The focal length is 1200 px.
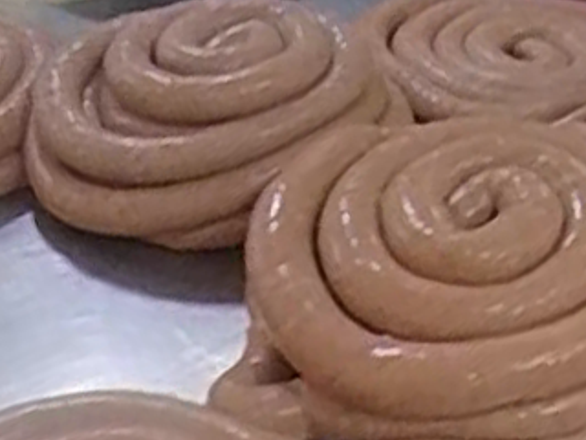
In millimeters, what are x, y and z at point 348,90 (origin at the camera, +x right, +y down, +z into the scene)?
(45, -104, 962)

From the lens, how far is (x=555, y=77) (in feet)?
3.618

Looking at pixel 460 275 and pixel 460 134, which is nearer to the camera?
pixel 460 275

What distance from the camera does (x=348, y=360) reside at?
70.6 centimetres

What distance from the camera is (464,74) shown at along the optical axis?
1119 millimetres

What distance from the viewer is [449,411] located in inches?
27.43

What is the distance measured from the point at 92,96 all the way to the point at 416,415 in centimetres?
42.9

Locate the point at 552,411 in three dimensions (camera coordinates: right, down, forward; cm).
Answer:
(14.9, 11.0, 70.3)

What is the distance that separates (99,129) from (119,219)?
0.072 meters

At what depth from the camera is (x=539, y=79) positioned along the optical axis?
110.4 centimetres

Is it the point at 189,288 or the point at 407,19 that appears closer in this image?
the point at 189,288

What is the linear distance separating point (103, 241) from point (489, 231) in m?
0.332

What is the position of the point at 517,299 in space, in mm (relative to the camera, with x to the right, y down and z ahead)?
(133, 47, 722)

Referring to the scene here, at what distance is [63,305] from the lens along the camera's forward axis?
0.887 metres

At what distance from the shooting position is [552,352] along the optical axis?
2.275ft

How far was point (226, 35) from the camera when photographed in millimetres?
1015

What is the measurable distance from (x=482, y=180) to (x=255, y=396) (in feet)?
0.680

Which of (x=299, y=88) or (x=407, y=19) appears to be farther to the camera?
(x=407, y=19)

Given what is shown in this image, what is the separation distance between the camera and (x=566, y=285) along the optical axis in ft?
2.394

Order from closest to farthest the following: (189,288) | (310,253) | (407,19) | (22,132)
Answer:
(310,253), (189,288), (22,132), (407,19)

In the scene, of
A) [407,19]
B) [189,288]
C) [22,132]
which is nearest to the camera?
[189,288]

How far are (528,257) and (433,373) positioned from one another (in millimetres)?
99

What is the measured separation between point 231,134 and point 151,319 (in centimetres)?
16.0
